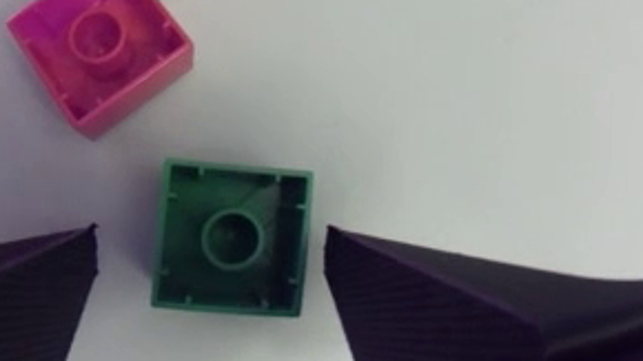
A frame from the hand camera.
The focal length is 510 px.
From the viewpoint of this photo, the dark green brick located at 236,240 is four inches away.
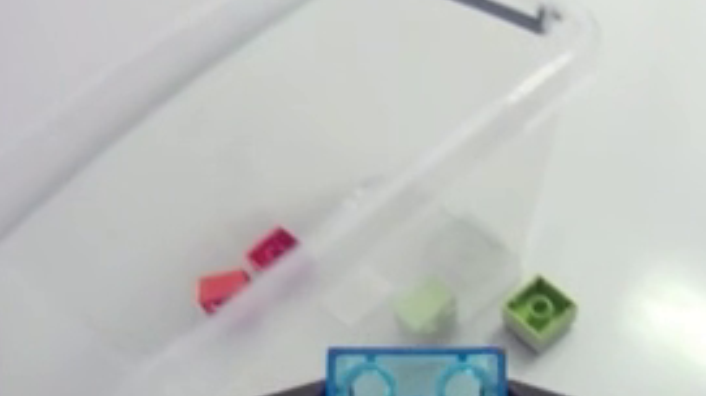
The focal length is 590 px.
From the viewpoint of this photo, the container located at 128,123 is twelve inches away.
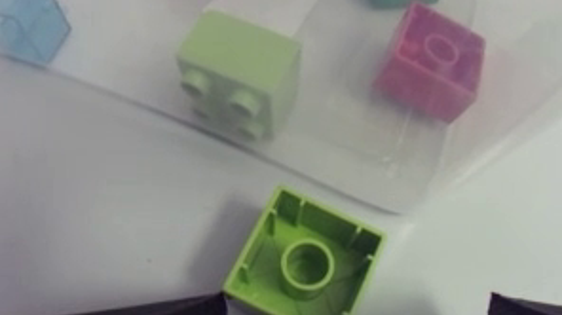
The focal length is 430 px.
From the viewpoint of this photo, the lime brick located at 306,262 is four inches away.
